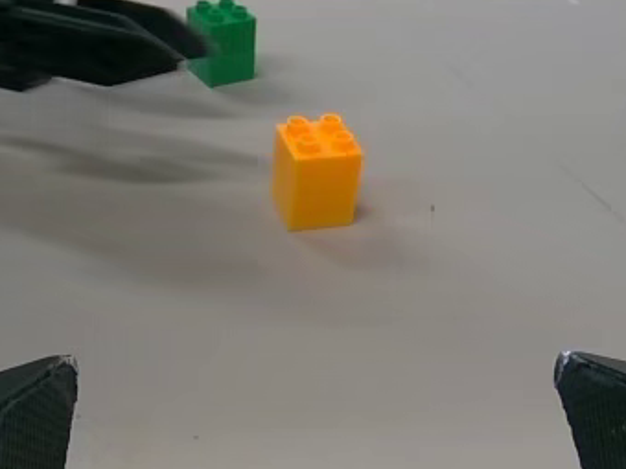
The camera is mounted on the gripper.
1. The spot at <151, 181> — depth?
[a] 343 mm
[b] 146 mm
[c] 95 mm
[d] 224 mm
[a]
2. Who's farther from the camera here, the spot at <347, 103> or the spot at <197, 41>?
[a] the spot at <197, 41>
[b] the spot at <347, 103>
[b]
3. Find the difference in distance from the camera, the spot at <207, 98> versus the spot at <315, 164>.
[a] 204 mm
[b] 374 mm
[c] 111 mm
[d] 61 mm
[c]
4. Depth estimate for the spot at <161, 330>, please.
[a] 262 mm
[b] 420 mm
[a]
5. What's the distance to the spot at <404, 365> from the camera position?
[a] 398 mm
[b] 260 mm
[c] 111 mm
[d] 170 mm
[b]
6. The spot at <207, 98> from the spot at <404, 365>, distance?
[a] 219 mm
[b] 119 mm
[c] 35 mm
[d] 65 mm
[a]
